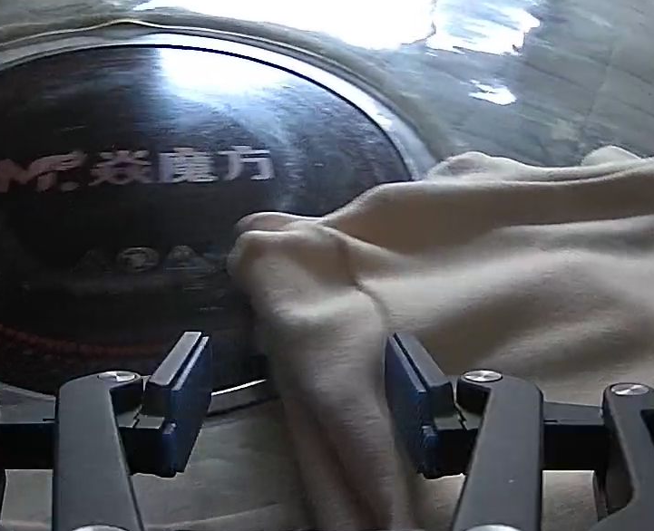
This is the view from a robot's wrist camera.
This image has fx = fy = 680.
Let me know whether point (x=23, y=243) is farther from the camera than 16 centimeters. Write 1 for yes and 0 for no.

1

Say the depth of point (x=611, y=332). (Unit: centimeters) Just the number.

18.8

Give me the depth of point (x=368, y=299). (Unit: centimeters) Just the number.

19.1

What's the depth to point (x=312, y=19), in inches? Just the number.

15.2

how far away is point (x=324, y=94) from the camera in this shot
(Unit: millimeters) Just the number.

322

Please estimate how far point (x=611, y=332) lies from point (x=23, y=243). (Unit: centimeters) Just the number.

19.5

